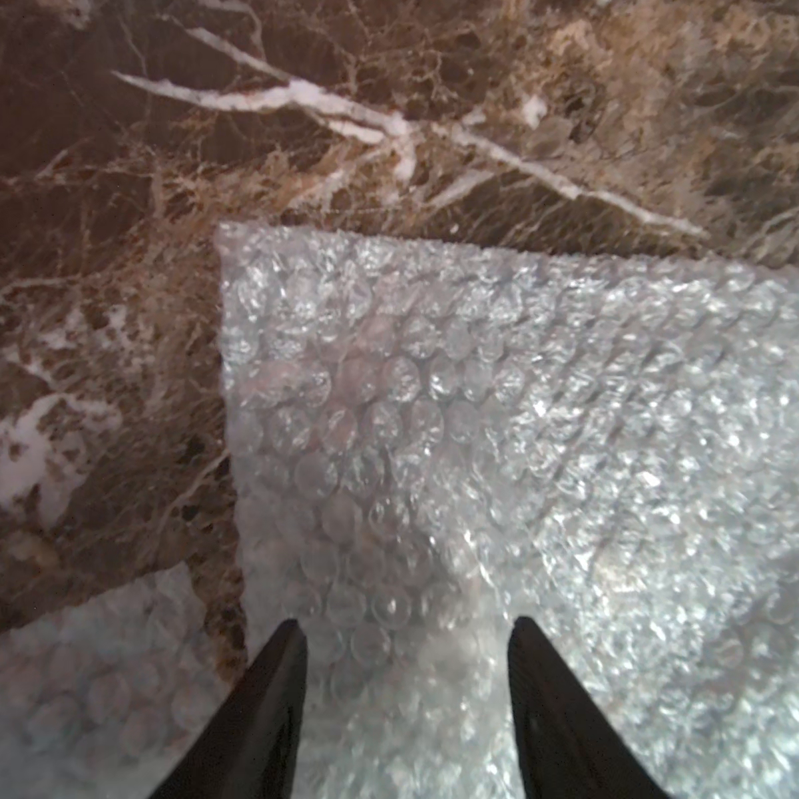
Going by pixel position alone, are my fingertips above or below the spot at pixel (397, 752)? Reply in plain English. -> The fingertips appear above the spot at pixel (397, 752) in the image.
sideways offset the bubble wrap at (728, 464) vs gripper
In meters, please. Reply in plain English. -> The sideways correction needed to align the end effector with the bubble wrap at (728, 464) is 0.094 meters right.
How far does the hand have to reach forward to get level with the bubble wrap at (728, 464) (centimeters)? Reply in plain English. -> The bubble wrap at (728, 464) lies ahead of the gripper tips, along the gripper axis, by 4.4 centimeters.
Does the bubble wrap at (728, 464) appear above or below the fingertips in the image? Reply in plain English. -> In the image, the bubble wrap at (728, 464) is above the fingertips.
